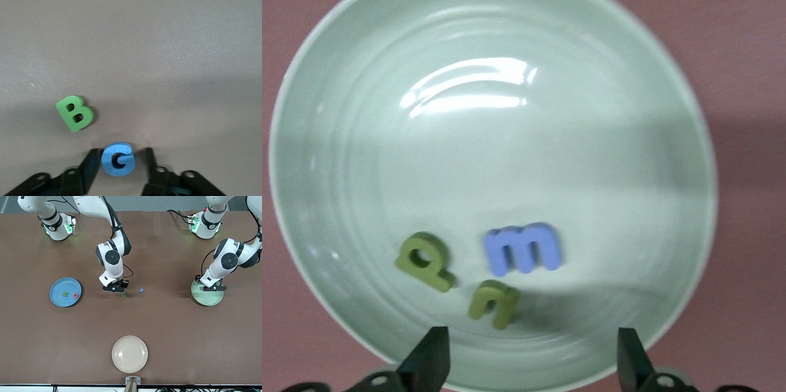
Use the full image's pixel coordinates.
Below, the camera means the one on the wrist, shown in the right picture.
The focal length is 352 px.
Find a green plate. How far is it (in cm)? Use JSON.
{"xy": [624, 119], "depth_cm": 15.6}
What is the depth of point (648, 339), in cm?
16.3
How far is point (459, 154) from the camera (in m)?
0.171
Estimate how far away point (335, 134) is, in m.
0.168
